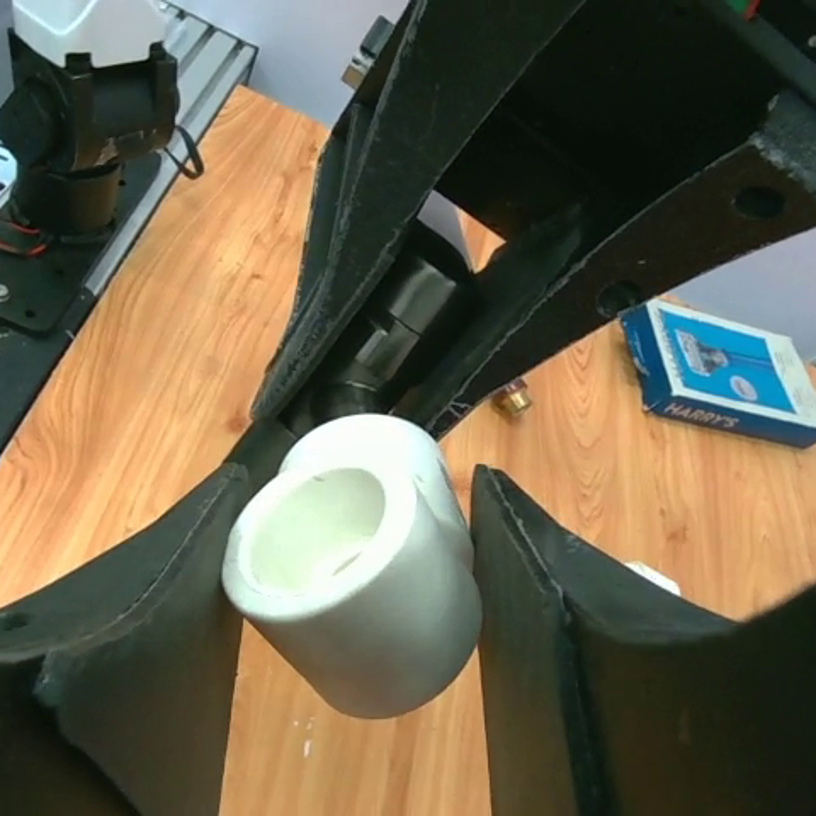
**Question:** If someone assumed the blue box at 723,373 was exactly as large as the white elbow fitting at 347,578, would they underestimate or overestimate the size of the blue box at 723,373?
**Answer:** underestimate

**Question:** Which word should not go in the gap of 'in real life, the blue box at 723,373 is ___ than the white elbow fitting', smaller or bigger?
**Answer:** smaller

